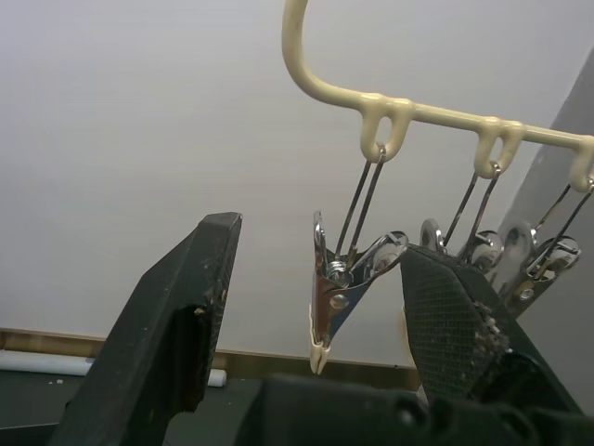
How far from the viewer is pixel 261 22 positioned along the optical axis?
479mm

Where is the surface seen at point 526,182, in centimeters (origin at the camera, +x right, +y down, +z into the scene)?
(37.5, -7.1, 59.3)

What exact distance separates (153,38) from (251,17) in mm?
137

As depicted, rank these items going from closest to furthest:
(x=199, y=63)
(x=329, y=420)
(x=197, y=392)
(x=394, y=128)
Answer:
1. (x=329, y=420)
2. (x=197, y=392)
3. (x=394, y=128)
4. (x=199, y=63)

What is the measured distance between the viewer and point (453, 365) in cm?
7.3

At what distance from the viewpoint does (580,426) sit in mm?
54

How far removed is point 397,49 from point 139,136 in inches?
15.81

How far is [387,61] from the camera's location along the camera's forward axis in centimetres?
51.5

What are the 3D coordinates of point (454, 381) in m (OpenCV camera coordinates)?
(0.031, 0.031, 0.072)

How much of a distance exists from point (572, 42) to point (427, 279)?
0.615m

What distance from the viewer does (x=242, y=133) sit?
54.9 cm

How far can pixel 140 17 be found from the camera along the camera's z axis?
0.475 metres

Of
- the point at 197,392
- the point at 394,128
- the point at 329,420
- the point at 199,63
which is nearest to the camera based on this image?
the point at 329,420

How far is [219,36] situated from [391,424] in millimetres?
535

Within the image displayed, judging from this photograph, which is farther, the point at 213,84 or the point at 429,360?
the point at 213,84

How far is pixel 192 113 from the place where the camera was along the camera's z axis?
1.758 ft

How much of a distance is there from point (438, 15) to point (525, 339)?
545 millimetres

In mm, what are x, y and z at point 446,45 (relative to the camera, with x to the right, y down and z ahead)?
(209, -254, 508)

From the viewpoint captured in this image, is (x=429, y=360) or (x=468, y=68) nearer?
(x=429, y=360)

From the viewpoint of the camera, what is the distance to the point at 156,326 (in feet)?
0.210

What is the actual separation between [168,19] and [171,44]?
30mm

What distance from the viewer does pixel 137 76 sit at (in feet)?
1.670

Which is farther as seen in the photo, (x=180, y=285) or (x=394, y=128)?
(x=394, y=128)
